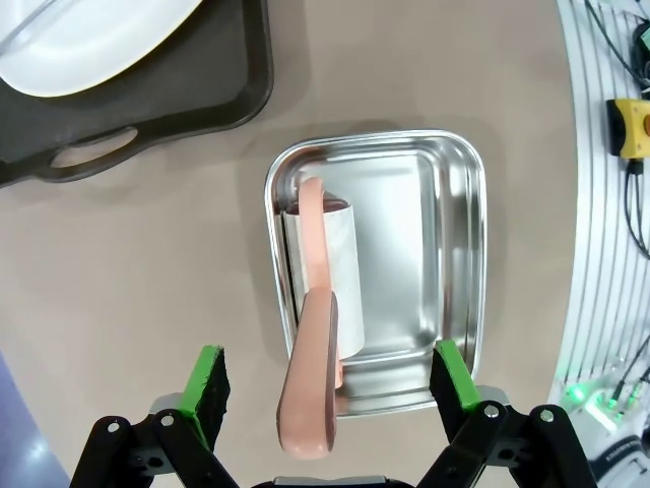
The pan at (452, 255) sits 0.25m from the camera.
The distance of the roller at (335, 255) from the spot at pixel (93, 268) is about 0.21m.
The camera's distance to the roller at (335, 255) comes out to 0.22m.
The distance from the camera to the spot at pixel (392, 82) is 0.24m.
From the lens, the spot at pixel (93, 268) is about 0.27m away.
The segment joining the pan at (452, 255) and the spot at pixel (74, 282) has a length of 0.31m.
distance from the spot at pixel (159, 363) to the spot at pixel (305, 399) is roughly 0.23m
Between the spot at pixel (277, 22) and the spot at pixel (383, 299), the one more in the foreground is the spot at pixel (277, 22).
